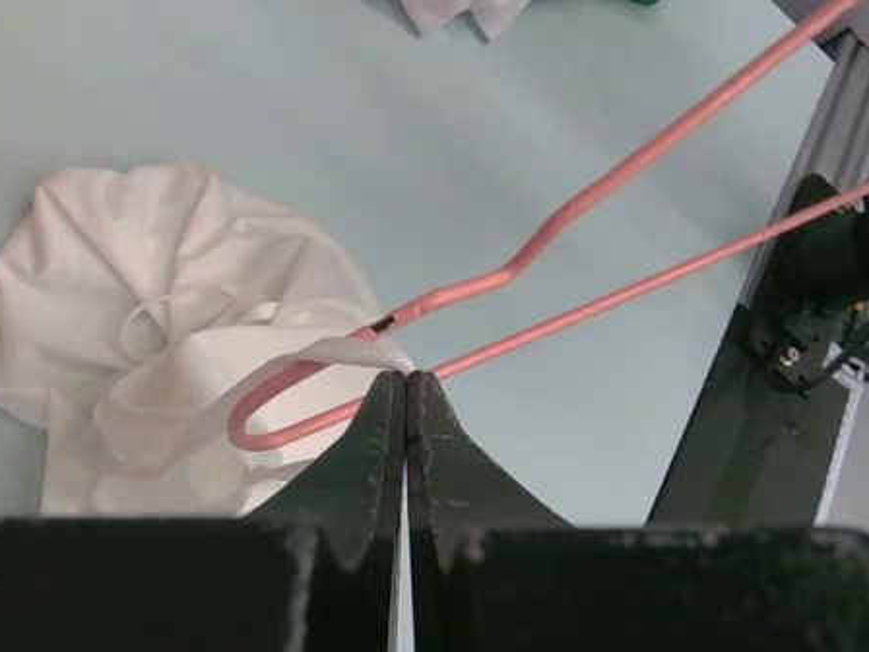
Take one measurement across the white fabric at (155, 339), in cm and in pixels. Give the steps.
Real size ≈ 17.6 cm
Endpoints: (20, 416), (331, 241)
Size in pixels = √((331 − 20)² + (416 − 241)²) = 357 px
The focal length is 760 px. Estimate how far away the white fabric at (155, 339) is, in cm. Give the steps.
Depth = focal length × real size / size in pixels = 760 × 17.6 / 357 = 37.5 cm
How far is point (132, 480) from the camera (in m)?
0.340
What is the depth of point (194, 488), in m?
0.341
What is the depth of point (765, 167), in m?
0.632
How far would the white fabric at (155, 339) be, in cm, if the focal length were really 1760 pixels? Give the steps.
Depth = focal length × real size / size in pixels = 1760 × 17.6 / 357 = 86.8 cm
